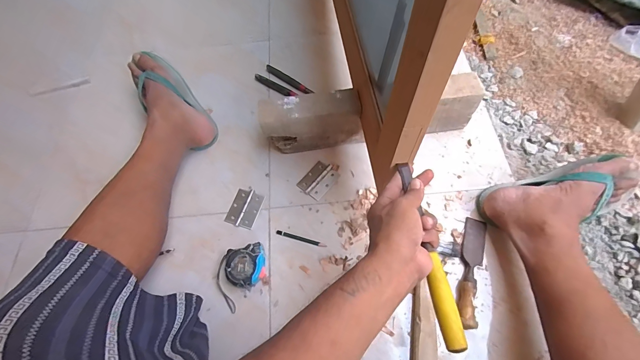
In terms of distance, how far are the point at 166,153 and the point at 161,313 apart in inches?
11.32

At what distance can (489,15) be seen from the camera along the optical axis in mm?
882

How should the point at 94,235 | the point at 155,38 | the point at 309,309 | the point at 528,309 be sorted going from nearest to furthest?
the point at 309,309 < the point at 94,235 < the point at 528,309 < the point at 155,38

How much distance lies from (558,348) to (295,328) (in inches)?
14.40

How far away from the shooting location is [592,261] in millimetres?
565

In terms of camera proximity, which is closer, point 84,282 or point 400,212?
point 400,212

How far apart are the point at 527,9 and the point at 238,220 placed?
3.154ft

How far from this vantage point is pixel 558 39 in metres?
0.82

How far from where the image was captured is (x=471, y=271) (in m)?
0.55

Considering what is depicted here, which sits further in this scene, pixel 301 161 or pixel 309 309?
pixel 301 161

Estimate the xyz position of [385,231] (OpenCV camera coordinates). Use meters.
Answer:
(0.074, 0.058, 0.358)

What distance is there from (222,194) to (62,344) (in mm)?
350

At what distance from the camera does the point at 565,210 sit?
50.6cm

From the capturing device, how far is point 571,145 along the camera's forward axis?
68.3 cm

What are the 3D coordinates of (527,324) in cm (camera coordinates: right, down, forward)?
(34.0, 23.6, 51.9)

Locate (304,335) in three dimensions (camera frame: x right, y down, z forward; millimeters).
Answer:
(-15, 150, 305)

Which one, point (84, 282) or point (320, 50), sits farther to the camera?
point (320, 50)

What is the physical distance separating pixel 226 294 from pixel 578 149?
2.540ft

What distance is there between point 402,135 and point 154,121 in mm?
481

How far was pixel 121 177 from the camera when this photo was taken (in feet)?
1.81

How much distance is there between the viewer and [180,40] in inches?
32.51

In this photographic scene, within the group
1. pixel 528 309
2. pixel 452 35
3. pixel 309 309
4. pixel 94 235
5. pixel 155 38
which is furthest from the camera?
pixel 155 38

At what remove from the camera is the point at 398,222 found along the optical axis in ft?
1.18
